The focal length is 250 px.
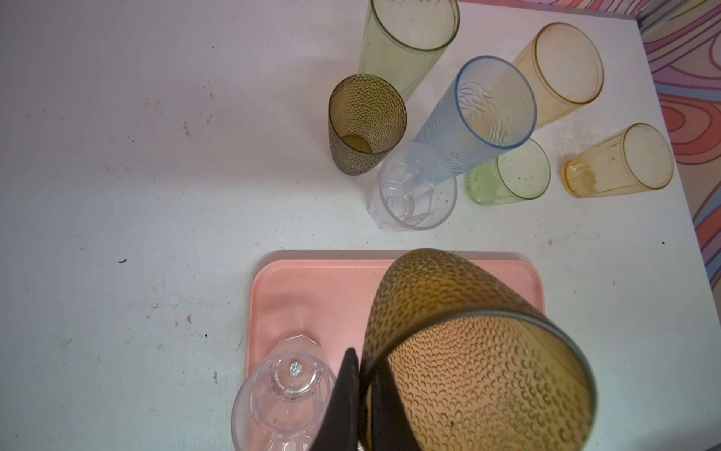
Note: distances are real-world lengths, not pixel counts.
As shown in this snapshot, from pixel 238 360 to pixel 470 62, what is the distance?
14.14 inches

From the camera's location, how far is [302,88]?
334 mm

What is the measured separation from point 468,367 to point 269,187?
0.272m

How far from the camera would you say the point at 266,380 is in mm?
272

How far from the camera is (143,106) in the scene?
0.291 m

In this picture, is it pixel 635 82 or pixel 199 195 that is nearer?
pixel 199 195

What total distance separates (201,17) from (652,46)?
844mm

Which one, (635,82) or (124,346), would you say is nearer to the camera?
(124,346)

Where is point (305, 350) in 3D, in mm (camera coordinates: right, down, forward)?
(-64, 135, 283)

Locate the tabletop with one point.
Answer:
(116, 156)

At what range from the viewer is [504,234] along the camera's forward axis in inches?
14.42

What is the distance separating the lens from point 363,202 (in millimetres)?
329

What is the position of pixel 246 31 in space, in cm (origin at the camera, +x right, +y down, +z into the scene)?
(-15.3, -23.3, 33.0)

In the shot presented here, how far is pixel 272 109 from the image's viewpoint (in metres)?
0.322

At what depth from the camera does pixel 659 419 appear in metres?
0.373

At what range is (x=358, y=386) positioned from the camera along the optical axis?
0.073m

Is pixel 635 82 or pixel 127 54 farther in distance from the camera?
pixel 635 82

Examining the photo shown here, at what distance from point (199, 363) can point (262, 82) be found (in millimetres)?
316
